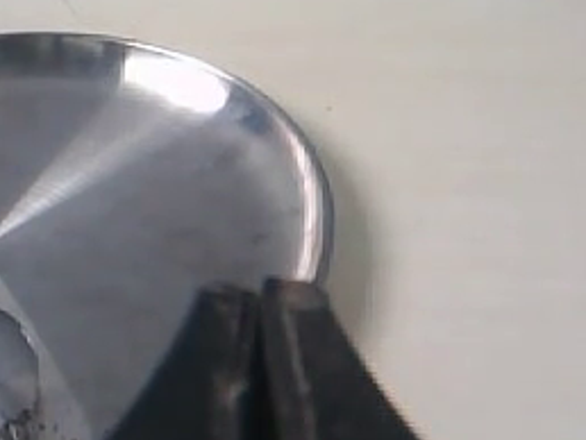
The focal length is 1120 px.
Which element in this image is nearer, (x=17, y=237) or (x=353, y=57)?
(x=17, y=237)

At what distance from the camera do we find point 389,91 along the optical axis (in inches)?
19.69

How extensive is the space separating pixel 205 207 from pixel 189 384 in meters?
0.337

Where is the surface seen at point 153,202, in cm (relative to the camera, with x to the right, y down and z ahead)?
(-5.4, -0.7, 43.3)

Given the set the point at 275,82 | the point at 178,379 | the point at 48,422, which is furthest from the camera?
the point at 275,82

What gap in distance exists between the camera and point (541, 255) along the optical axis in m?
0.417

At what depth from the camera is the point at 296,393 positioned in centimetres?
9.4

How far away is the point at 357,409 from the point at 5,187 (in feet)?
1.219

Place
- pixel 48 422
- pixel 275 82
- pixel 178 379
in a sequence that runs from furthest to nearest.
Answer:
pixel 275 82 → pixel 48 422 → pixel 178 379

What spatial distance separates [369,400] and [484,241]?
13.20 inches

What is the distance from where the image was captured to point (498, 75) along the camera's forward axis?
0.510 metres

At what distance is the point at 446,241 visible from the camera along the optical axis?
1.385 ft

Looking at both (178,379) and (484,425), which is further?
(484,425)

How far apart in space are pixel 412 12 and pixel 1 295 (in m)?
0.262

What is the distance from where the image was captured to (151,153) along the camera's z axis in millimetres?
456

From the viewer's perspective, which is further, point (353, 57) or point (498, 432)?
point (353, 57)

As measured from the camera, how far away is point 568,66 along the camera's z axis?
515 mm

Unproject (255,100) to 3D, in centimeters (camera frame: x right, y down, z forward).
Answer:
(-1.5, -4.9, 45.9)

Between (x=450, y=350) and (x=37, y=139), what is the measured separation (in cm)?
19.4

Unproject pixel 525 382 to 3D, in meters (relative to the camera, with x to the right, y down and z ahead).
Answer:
(0.074, 0.051, 0.371)

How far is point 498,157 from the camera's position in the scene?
462 mm

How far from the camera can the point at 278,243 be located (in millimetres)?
409

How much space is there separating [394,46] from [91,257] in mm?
195
